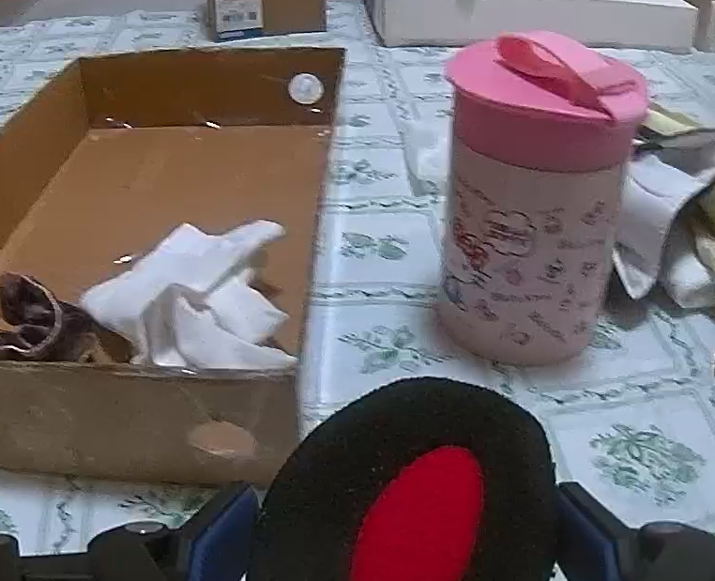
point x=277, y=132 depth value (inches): 21
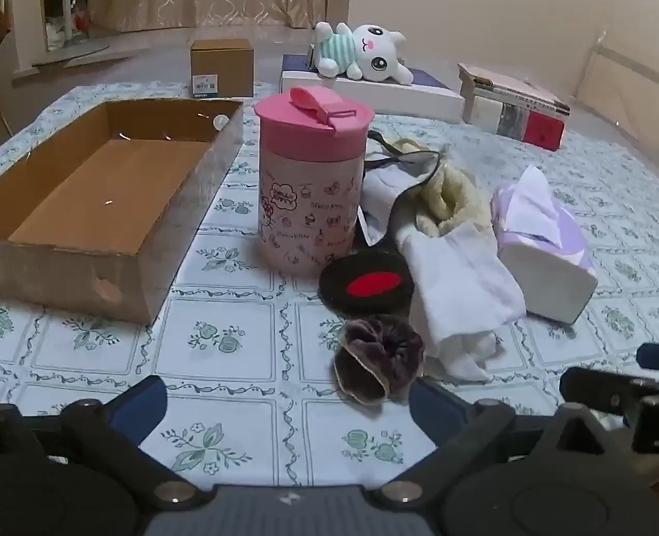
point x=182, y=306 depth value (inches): 11
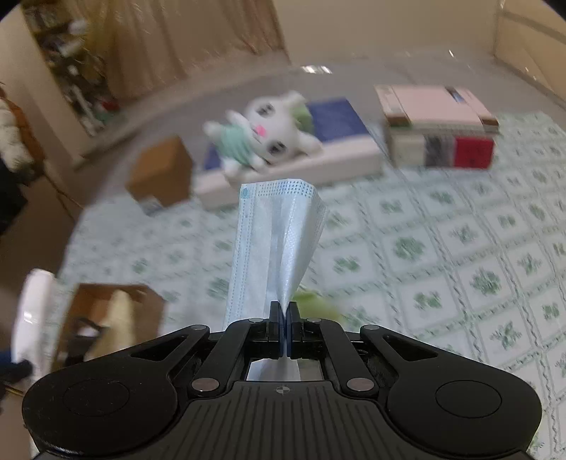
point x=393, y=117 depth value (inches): 16
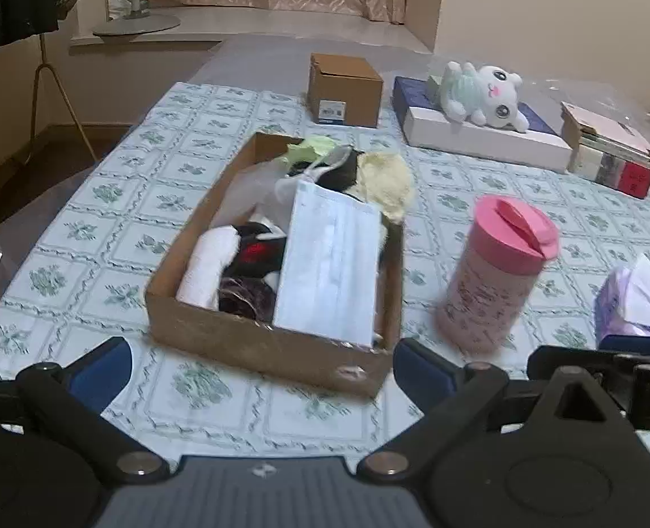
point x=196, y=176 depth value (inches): 23
